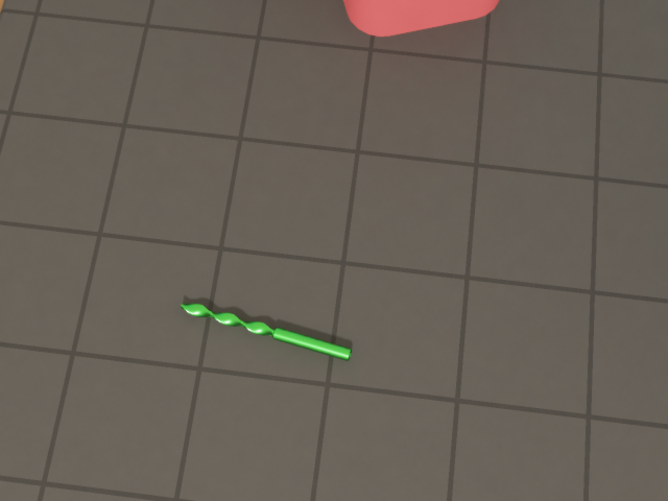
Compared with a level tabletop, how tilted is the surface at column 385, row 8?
~90°
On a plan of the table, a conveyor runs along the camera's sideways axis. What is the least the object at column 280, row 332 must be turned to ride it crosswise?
~73°
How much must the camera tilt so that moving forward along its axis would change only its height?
~20°
